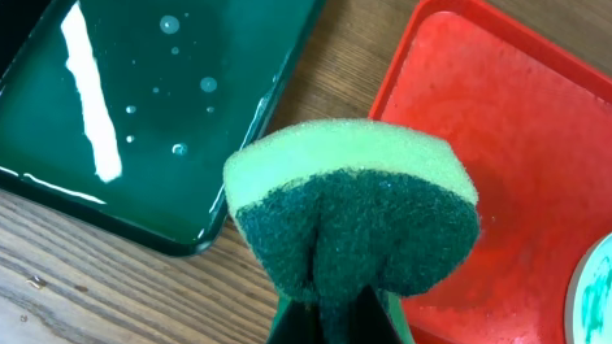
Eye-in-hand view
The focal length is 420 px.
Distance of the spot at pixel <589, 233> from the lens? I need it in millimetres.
approximately 369 millimetres
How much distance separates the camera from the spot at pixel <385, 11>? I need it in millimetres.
approximately 365 millimetres
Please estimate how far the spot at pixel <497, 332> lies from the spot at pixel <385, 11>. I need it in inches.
approximately 11.4 inches
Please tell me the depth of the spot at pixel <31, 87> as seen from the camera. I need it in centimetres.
approximately 30.3 centimetres
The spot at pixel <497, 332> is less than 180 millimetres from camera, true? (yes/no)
no
